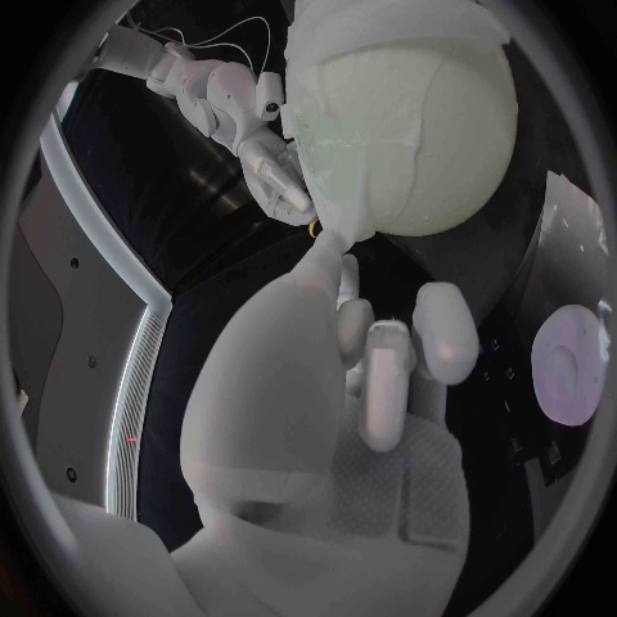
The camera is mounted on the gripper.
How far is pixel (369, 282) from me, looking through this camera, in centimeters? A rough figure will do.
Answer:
Pixel (369, 282) sits about 65 centimeters away.
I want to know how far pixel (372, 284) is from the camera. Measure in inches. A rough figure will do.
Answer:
Somewhere near 25 inches.
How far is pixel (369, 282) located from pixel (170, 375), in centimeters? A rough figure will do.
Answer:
roughly 118 centimeters
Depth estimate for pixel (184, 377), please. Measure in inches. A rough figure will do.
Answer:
It's roughly 32 inches from the lens.
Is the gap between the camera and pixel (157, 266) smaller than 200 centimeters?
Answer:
Yes.
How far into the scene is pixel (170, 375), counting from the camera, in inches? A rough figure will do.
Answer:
The depth is 34 inches.
